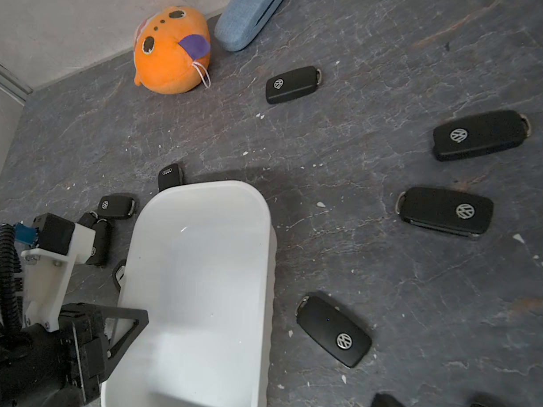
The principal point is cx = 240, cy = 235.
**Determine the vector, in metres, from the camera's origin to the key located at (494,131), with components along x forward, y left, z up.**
(0.261, -0.233, 0.086)

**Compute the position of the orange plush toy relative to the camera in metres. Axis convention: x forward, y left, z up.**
(0.388, 0.073, 0.241)

